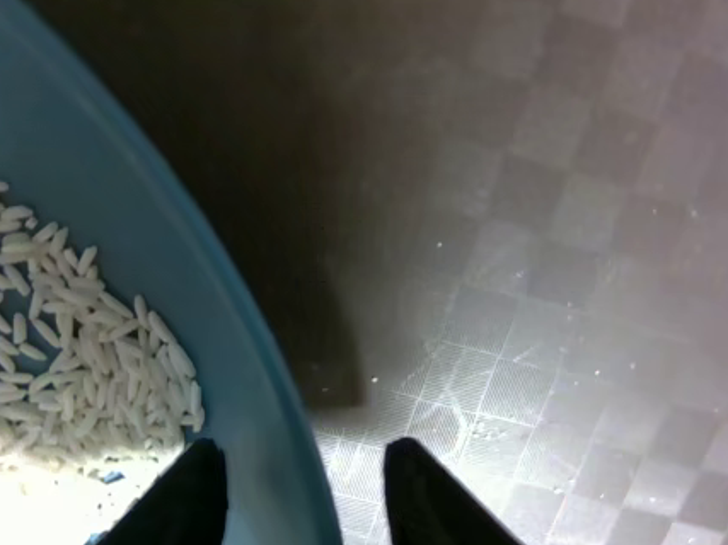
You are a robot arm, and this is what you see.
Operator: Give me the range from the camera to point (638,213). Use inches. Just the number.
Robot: 4.3
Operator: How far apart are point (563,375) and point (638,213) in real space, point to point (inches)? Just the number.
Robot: 1.3
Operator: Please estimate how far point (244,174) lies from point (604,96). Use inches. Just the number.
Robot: 2.6
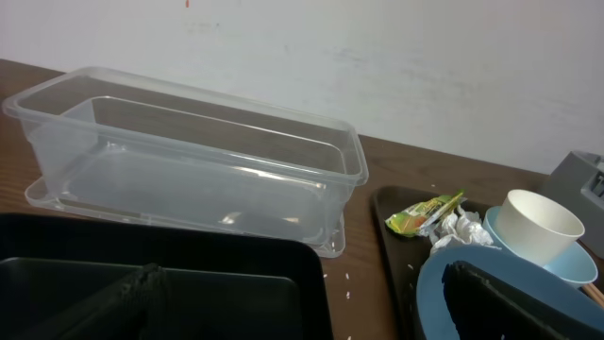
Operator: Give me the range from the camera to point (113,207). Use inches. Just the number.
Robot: 12.1
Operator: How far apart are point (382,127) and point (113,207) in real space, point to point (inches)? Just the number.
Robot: 19.4
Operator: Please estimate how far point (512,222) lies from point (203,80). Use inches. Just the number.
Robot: 21.1
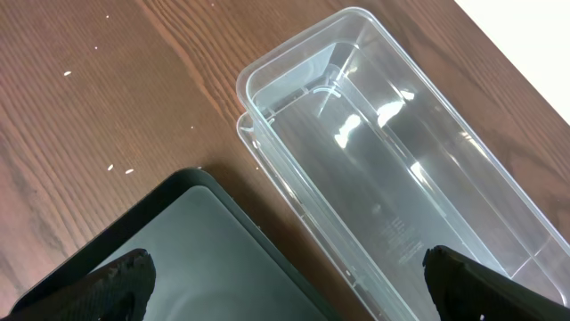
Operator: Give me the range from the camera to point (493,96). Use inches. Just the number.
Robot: 14.4
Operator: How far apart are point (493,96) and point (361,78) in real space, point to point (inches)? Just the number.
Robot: 7.1
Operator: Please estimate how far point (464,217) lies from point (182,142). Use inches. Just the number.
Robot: 12.4
